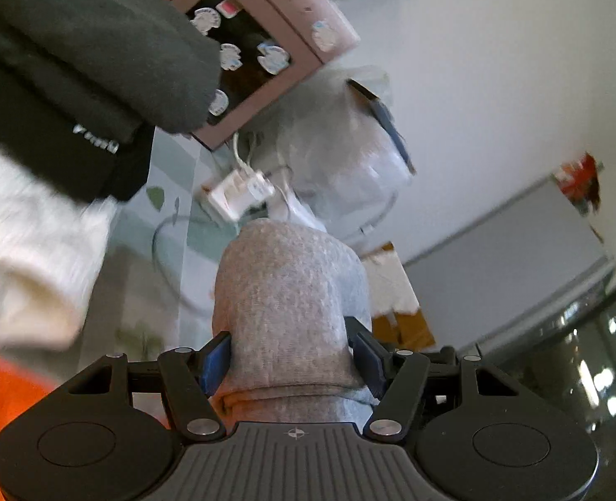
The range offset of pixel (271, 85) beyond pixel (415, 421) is 47 cm.
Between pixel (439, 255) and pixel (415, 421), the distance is 134 cm.
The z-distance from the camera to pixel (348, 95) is 55 cm.
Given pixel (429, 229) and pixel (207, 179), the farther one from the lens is pixel (429, 229).
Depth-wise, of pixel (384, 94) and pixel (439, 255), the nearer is pixel (384, 94).
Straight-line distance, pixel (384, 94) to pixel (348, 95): 21 cm.
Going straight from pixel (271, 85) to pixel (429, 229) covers 94 cm.
